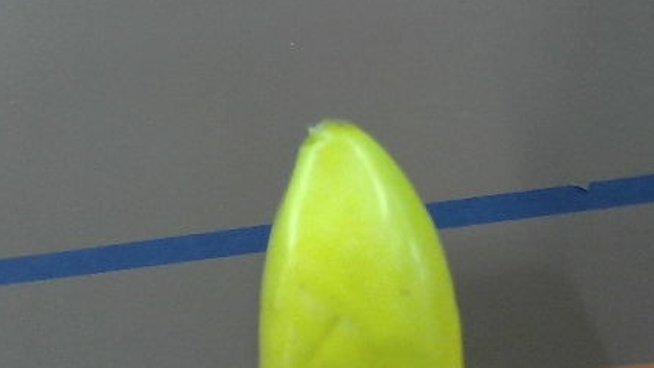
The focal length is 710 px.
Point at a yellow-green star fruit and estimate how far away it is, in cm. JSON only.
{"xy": [359, 322], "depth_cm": 12.6}
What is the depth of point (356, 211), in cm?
13.3
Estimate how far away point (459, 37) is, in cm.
28.9
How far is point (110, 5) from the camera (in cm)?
31.0
